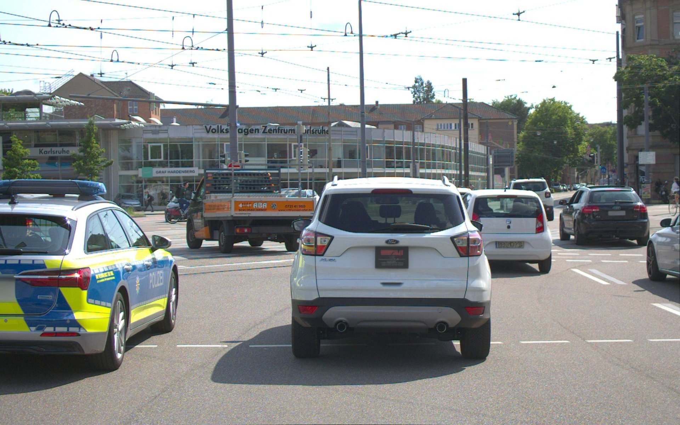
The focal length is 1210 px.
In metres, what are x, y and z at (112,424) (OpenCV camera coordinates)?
(-1.48, 1.41, 7.98)

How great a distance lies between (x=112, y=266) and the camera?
9.97 m

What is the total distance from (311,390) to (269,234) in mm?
17788

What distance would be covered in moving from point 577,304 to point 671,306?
125 cm

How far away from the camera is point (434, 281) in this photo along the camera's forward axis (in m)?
10.1

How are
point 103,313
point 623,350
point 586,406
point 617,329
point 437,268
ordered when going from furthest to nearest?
1. point 617,329
2. point 623,350
3. point 437,268
4. point 103,313
5. point 586,406

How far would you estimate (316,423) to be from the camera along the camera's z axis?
8.07 metres

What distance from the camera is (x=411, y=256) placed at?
1015 cm

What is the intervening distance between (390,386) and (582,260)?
50.7 ft

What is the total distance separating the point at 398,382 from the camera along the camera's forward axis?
9.83 m

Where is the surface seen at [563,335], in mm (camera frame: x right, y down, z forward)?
(2443, 1373, 13137)

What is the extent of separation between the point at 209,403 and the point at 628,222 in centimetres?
2094

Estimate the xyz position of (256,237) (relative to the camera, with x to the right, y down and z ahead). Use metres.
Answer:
(-1.92, 0.69, 28.56)

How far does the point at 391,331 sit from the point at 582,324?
484 centimetres

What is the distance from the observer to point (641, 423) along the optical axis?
26.7 ft

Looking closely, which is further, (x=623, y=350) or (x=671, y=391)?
(x=623, y=350)

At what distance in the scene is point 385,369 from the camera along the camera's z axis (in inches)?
419

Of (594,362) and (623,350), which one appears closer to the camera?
(594,362)

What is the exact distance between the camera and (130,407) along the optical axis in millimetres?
8535

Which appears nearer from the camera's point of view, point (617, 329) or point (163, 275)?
point (163, 275)

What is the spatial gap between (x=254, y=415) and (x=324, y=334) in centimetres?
203

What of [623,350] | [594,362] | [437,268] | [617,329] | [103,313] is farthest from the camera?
[617,329]

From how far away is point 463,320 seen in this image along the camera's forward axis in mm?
10099
